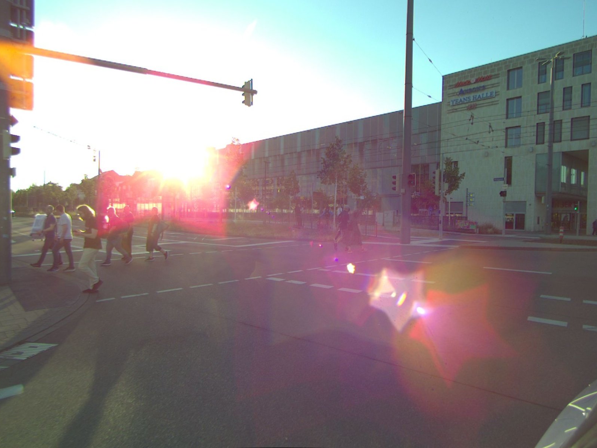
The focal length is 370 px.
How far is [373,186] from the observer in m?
62.1

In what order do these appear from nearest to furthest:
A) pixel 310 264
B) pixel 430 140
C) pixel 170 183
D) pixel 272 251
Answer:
pixel 310 264 < pixel 272 251 < pixel 170 183 < pixel 430 140

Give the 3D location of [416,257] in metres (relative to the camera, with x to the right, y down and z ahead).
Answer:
(3.81, 1.04, 12.17)

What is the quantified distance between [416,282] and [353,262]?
3.22 m

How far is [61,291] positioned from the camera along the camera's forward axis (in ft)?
23.7

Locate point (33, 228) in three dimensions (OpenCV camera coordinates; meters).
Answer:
(-7.55, 0.12, 10.24)

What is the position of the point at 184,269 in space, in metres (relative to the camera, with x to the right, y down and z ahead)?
(-3.08, 1.19, 9.88)

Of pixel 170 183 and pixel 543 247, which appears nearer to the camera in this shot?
pixel 543 247

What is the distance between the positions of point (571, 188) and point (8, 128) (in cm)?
5378

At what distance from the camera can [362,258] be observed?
12.0 m

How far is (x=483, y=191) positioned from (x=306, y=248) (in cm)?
4249

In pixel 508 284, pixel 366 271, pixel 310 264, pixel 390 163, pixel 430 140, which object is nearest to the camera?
pixel 508 284

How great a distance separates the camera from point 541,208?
47041 mm

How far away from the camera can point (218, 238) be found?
2058 cm

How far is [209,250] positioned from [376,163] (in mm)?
51078

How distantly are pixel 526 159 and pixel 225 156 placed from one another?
3820 cm

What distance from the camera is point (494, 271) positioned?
30.8 feet

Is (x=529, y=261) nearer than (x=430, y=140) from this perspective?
Yes

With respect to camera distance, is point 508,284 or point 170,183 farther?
point 170,183

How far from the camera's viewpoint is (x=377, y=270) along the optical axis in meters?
9.68

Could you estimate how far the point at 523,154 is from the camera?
4659 centimetres

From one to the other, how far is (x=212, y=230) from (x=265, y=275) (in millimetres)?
16779

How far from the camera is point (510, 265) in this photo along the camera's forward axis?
10536 millimetres
